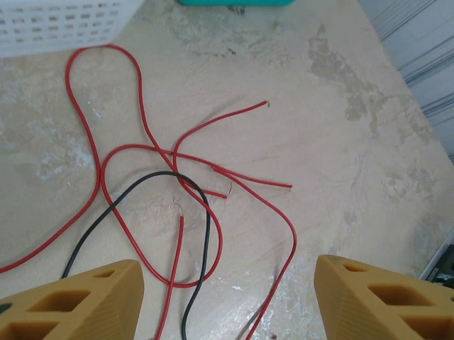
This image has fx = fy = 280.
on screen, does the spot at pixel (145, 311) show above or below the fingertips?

The spot at pixel (145, 311) appears below the fingertips in the photo.

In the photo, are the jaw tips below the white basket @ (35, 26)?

Yes.

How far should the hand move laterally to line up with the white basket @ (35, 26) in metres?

About 0.131 metres to the left, I think.

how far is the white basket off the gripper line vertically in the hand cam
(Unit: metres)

0.077 metres up in the wrist view.

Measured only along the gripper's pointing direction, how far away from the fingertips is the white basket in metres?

Looks like 0.141 metres.

